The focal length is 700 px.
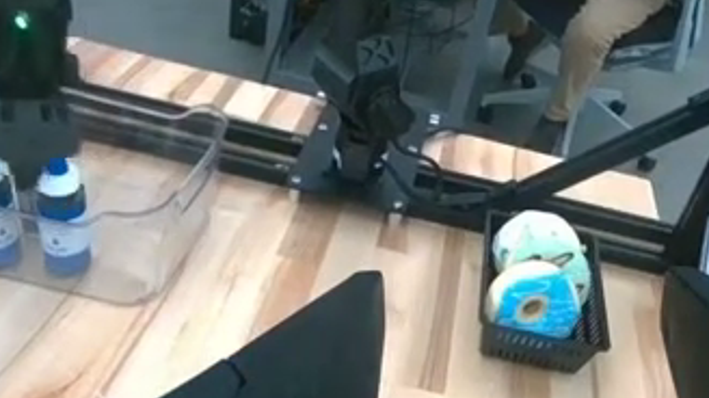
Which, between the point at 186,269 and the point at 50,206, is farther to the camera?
the point at 186,269

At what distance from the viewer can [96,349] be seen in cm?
57.6

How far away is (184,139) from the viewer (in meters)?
0.768

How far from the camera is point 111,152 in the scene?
77.4 centimetres

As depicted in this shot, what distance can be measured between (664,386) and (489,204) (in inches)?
9.63

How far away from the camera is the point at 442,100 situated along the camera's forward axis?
96.48 inches

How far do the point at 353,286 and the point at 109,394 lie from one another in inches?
19.52

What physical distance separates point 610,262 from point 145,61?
24.52 inches

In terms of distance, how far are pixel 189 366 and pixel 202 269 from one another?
108 millimetres

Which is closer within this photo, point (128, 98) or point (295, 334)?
point (295, 334)

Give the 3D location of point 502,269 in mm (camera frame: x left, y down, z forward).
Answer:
(-136, 64, 632)

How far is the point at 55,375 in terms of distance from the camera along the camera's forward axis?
555mm

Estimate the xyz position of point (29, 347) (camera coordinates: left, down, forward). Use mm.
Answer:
(239, 110, 572)

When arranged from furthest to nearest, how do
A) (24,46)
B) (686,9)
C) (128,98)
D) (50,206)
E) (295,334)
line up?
1. (686,9)
2. (128,98)
3. (50,206)
4. (24,46)
5. (295,334)

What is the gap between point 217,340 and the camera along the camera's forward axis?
0.596 meters

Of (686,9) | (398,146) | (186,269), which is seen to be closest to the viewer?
(186,269)

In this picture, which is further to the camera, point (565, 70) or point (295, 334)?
point (565, 70)

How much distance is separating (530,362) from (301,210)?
28.0 cm

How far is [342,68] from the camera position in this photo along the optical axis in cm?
64.9

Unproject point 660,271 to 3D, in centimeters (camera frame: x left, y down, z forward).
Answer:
(-33.5, 8.0, 73.0)

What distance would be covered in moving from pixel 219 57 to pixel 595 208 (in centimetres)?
224.7

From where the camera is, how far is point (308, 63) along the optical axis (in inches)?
97.14

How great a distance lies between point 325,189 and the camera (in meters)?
0.743
